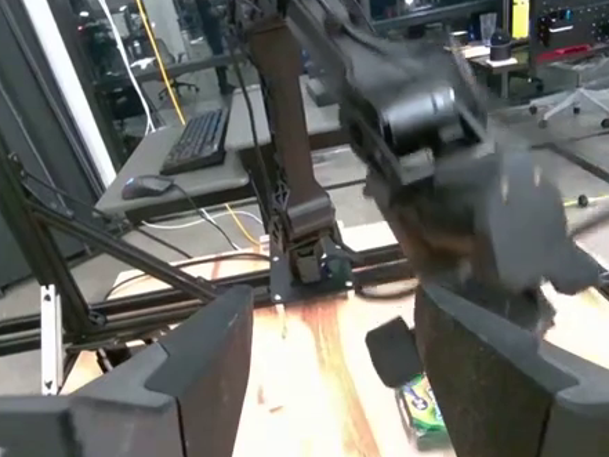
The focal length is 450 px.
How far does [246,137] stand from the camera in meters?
1.013

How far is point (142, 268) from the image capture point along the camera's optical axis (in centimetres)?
63.5

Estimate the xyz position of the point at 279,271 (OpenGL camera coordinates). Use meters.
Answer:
(-0.039, -0.067, -0.702)

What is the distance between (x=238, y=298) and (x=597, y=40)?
250.6 centimetres

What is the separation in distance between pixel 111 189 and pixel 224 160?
0.895 feet

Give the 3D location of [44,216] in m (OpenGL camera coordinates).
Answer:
(-0.342, 0.016, -0.578)

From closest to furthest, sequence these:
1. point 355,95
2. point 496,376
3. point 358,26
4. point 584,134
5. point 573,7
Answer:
point 496,376 → point 355,95 → point 358,26 → point 573,7 → point 584,134

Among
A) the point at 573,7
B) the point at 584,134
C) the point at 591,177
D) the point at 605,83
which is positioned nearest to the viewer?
the point at 573,7

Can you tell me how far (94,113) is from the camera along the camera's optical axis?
328.2 cm

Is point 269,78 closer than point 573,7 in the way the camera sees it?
Yes

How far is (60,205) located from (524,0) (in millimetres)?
2549

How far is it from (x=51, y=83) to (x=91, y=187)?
29.50 inches

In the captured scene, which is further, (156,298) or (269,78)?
(156,298)

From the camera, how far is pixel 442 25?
327.8 cm

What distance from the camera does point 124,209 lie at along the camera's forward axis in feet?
3.107

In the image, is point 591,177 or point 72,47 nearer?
point 591,177

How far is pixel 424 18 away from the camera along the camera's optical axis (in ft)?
10.714

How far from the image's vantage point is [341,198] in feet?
9.221

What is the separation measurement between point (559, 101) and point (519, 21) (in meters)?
1.319

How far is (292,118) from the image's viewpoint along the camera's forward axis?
0.540 meters

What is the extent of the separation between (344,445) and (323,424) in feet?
0.111

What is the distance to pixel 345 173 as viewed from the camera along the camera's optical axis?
3157mm

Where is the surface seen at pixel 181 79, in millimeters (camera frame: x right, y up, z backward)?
(-955, 1159, -3435)
